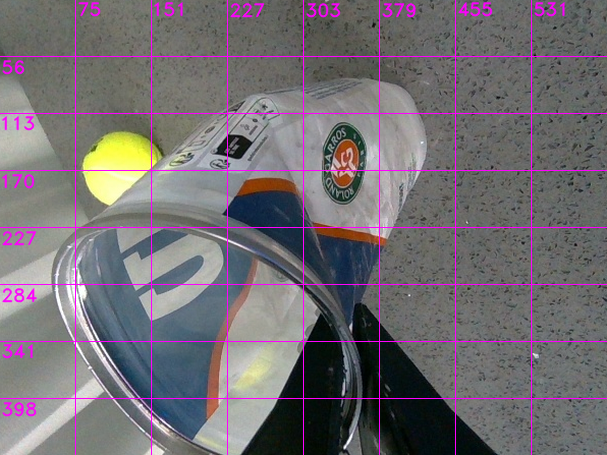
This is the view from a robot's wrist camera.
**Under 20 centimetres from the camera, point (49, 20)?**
No.

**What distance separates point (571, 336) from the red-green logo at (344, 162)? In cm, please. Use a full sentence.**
The estimated distance from the red-green logo at (344, 162) to point (571, 336) is 21.5 centimetres.

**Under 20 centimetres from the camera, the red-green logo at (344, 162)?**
Yes.

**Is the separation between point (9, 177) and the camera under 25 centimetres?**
No.

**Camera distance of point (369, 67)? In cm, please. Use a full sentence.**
The depth of point (369, 67) is 25.5 centimetres.

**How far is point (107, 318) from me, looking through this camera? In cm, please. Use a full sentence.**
Point (107, 318) sits 11.0 centimetres from the camera.

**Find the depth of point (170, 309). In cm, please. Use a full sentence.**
In camera coordinates, point (170, 309) has a depth of 12.2 centimetres.

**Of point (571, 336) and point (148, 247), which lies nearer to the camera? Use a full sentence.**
Of point (571, 336) and point (148, 247), the camera is closer to point (148, 247).

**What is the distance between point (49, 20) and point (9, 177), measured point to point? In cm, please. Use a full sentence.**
The vector from point (49, 20) to point (9, 177) has a length of 18.4 centimetres.

